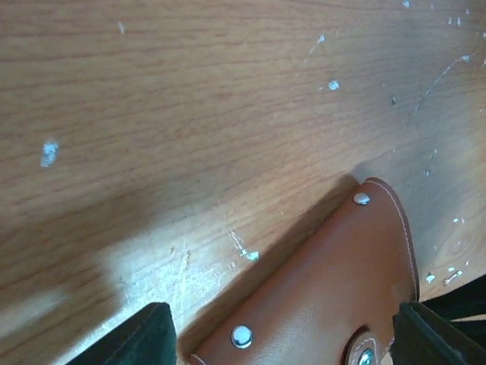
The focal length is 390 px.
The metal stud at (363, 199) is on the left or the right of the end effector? Right.
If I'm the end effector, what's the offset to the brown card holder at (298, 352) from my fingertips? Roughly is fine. Right: 1 cm, down: 4 cm and forward: 3 cm.
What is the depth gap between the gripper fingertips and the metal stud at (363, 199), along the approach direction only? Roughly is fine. About 7 cm.
